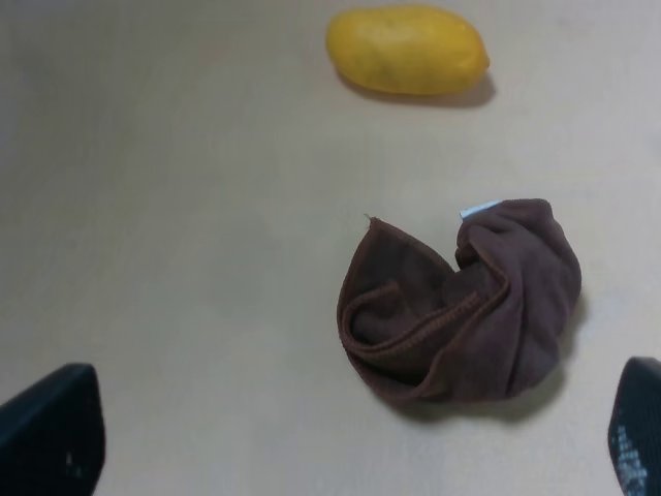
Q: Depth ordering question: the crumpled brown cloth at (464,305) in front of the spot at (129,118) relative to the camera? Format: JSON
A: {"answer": true}
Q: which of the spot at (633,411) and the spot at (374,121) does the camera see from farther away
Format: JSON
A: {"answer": "spot at (374,121)"}
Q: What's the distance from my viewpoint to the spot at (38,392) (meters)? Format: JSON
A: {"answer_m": 0.105}
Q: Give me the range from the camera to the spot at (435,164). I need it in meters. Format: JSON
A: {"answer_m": 0.449}
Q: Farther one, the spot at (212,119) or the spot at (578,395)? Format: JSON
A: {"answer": "spot at (212,119)"}
